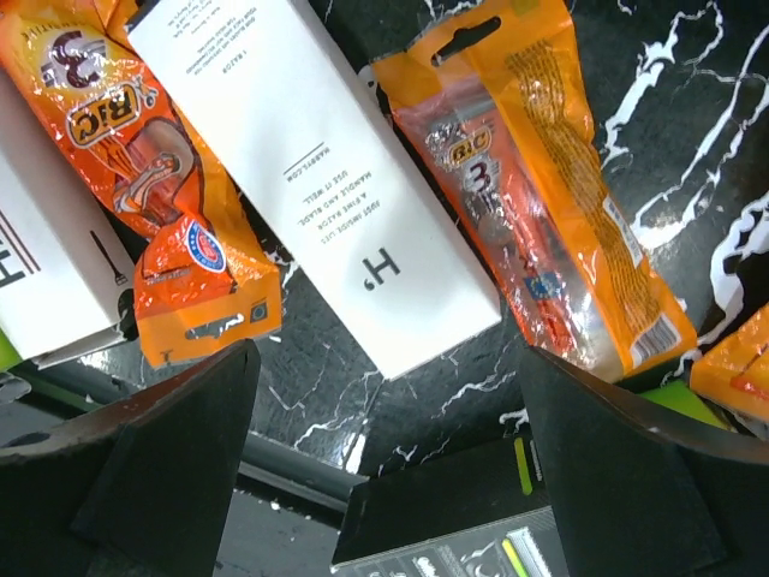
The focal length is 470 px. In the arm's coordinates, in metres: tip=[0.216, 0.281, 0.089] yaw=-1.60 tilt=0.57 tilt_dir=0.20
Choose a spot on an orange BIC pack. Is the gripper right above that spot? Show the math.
Orange BIC pack: pixel (207, 283)
Spot straight below the gripper: (400, 308)
Offset right in the picture: about -0.085 m
Offset up in the picture: about 0.007 m
Picture right, in the arm's axes = (cos(yaw), sin(yaw)) = (cos(-1.60), sin(-1.60)) = (-0.029, -1.000)
Picture up, in the arm's axes = (-sin(yaw), cos(yaw)) = (1.000, -0.029)
Move = offset right * picture right + offset up * picture up = -0.085 * (-0.029, -1.000) + 0.007 * (1.000, -0.029) = (0.009, 0.085) m
Target = tip + move = (0.216, 0.281) + (0.009, 0.085) = (0.225, 0.366) m
Length of the move = sqrt(0.009^2 + 0.085^2) = 0.085 m
Lined up (within 0.02 m)? 0.085 >= 0.02, so no
